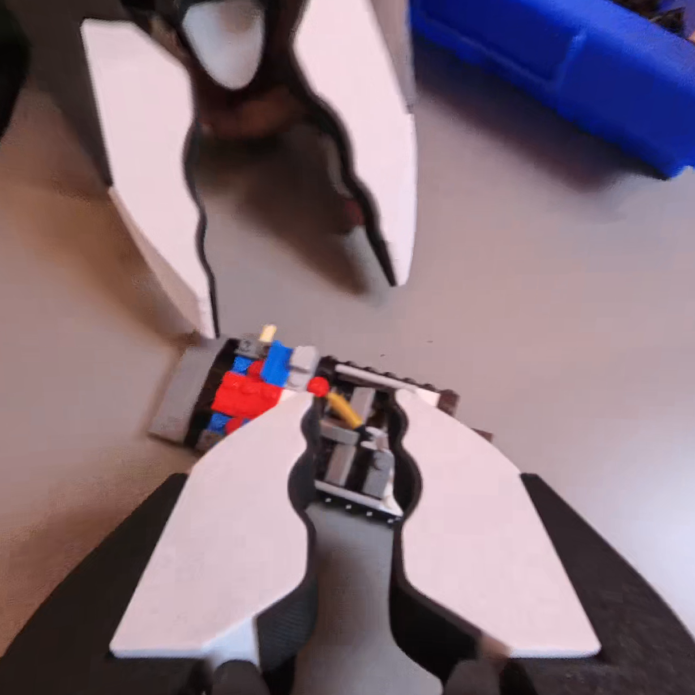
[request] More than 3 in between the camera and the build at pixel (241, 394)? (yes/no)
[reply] Yes
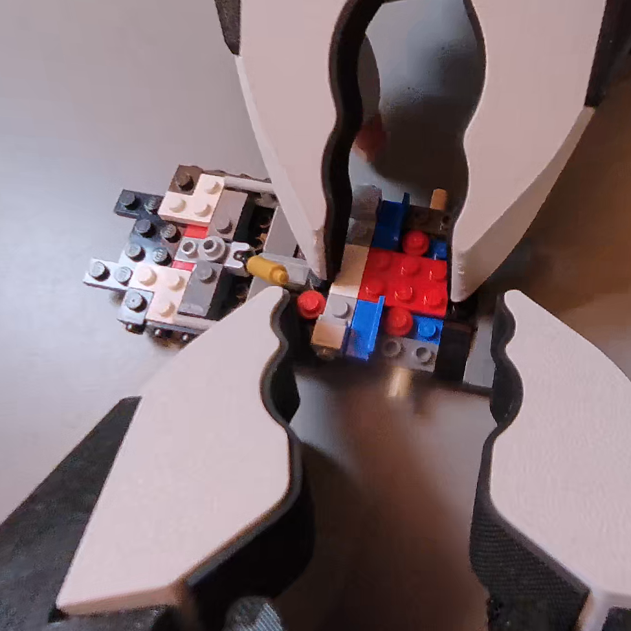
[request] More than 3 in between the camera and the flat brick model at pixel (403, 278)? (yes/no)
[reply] Yes
